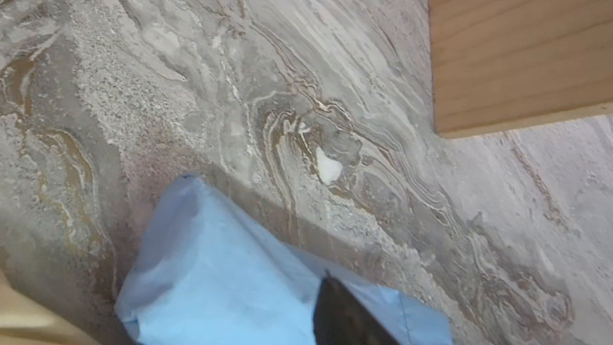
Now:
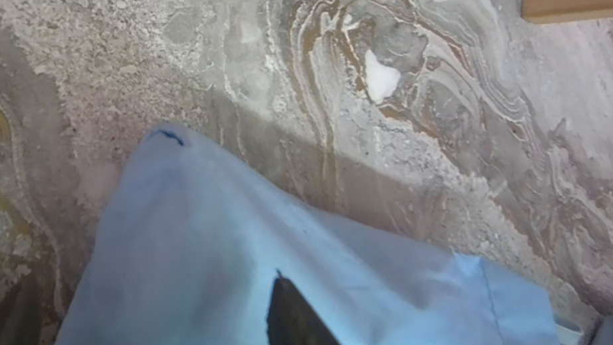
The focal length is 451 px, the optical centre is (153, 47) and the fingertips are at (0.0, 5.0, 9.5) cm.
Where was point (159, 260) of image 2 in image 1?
[181, 233]
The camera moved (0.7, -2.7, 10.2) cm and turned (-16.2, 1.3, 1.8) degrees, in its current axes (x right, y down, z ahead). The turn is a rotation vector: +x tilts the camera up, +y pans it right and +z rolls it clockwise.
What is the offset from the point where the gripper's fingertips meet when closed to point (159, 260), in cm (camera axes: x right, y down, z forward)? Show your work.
In image 1: (181, 233)
Lens distortion: small
Without the rotation = (181, 233) rotated by (16.2, -1.3, -1.8) degrees = (173, 95)
Disparity in y = 95 - 260 = -165 px
Pixels from centre = 95 - 47 = 48 px
Depth = (focal length * move down - pixels from centre * move ahead) / disparity = (451 * (-2.7) - 48 * 10.2) / (-165) = (-1217.7 - 489.6) / (-165) = -1707.3 / (-165) = 10.3 cm
Right of the camera: about 0.1 cm
Down from the camera: about 4.6 cm
Offset = (right, down, depth) - fingertips = (0.1, 4.6, 10.3) - (0.0, 5.0, 9.5) = (0.1, -0.4, 0.8) cm
Is that point where the fingertips would close? maybe
